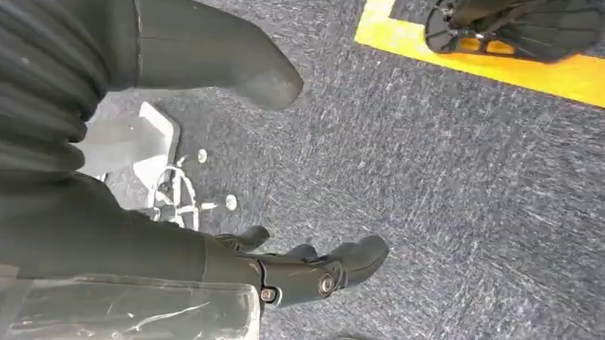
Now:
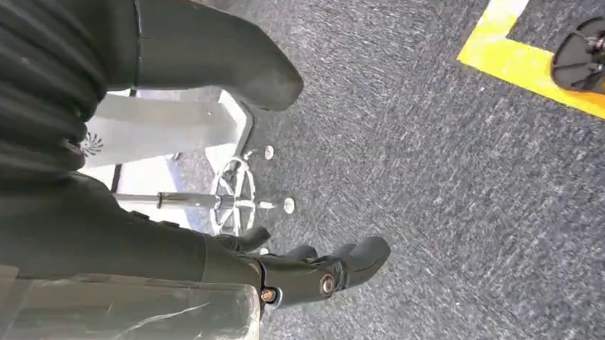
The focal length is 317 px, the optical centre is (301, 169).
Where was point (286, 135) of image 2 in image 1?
[216, 135]
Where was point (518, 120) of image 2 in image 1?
[410, 83]
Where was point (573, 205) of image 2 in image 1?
[459, 143]
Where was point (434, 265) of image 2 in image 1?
[369, 222]
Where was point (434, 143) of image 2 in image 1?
[349, 116]
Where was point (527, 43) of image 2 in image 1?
[405, 20]
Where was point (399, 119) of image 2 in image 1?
[317, 100]
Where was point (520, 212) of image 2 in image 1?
[425, 159]
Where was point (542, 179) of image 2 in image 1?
[435, 128]
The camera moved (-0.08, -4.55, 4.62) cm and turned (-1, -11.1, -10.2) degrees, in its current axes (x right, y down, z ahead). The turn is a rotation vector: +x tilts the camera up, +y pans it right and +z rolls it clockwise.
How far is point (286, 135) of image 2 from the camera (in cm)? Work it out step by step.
Match in image 1: (216, 135)
Lens distortion: small
Corrected for the turn = (216, 135) rotated by (1, 11.1, 10.2) degrees = (286, 122)
Parallax in y = 122 - 135 = -13 px
Pixels from centre = 122 - 169 = -47 px
Depth = (focal length × move down - pixels from centre × move ahead) / parallax = (317 × (-4.55) - (-47) × 4.62) / (-13) = (-1442.35 - (-217.14)) / (-13) = -1225.21 / (-13) = 94.2 cm
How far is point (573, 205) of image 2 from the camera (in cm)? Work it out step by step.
Match in image 1: (459, 143)
Lens distortion: small
Corrected for the turn = (459, 143) rotated by (1, 11.1, 10.2) degrees = (548, 172)
Parallax in y = 172 - 205 = -33 px
Pixels from centre = 172 - 169 = 3 px
Depth = (focal length × move down - pixels from centre × move ahead) / parallax = (317 × (-4.55) - 3 × 4.62) / (-33) = (-1442.35 - 13.86) / (-33) = -1456.21 / (-33) = 44.1 cm
